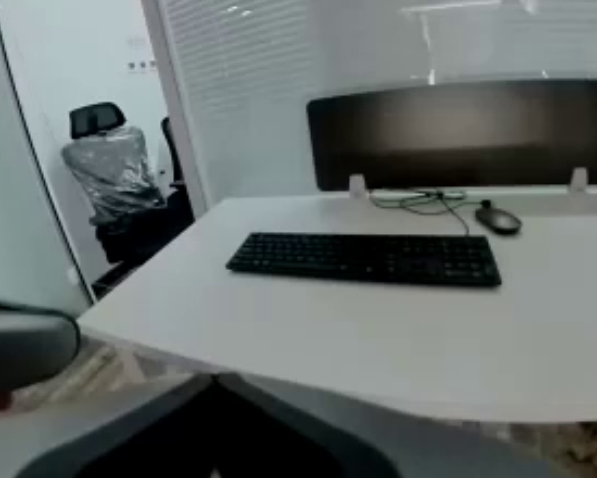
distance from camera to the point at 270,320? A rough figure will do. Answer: 47cm
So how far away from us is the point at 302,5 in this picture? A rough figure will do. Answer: 70cm
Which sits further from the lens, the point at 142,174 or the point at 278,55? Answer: The point at 142,174
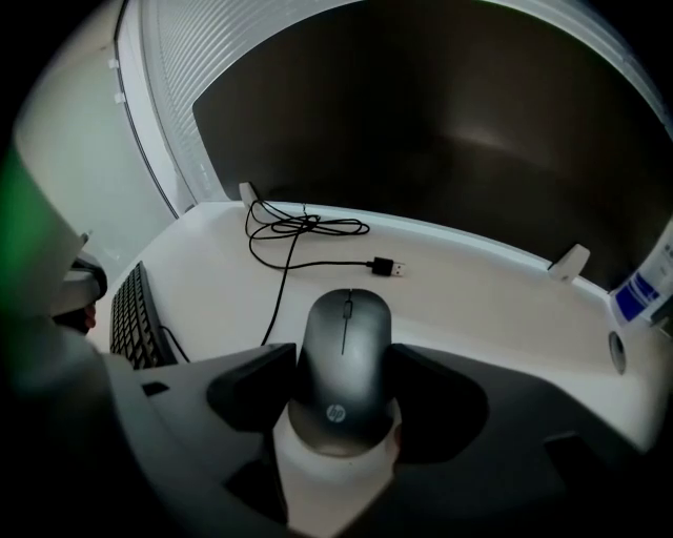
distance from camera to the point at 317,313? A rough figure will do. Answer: 11cm
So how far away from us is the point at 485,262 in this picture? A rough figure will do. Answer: 15cm
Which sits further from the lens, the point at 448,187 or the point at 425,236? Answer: The point at 425,236
